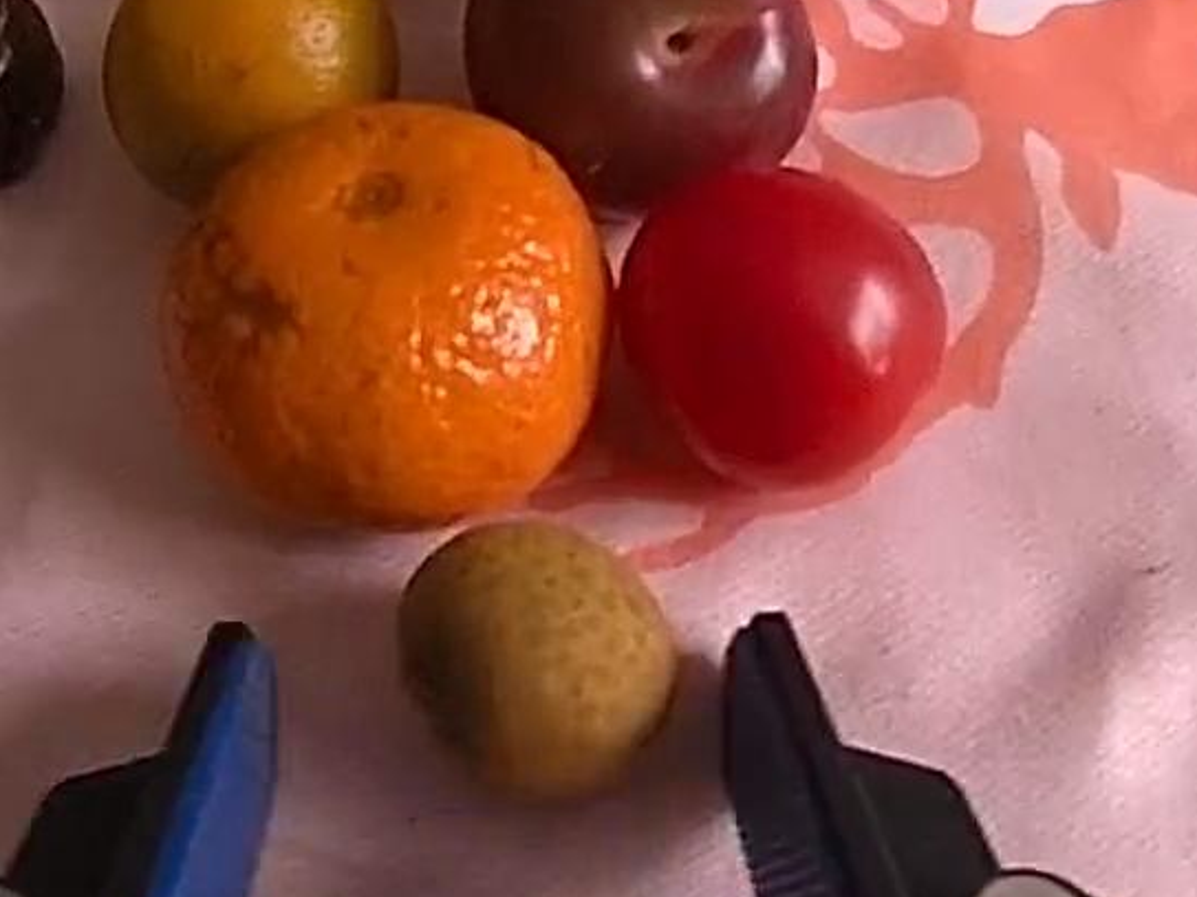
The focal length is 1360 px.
1. Would the gripper, opening to 10mm, be too small for the longan?
yes
2. From the viewpoint of the camera, is the mandarin to the right or left of the dark plum?
left
3. Toward which side of the frame must the red tomato-like fruit at (781, 325) be moved to get to the mandarin? Say left or right.
left
4. hey, in this photo is the yellow-orange citrus on the left or right side of the dark plum?
left
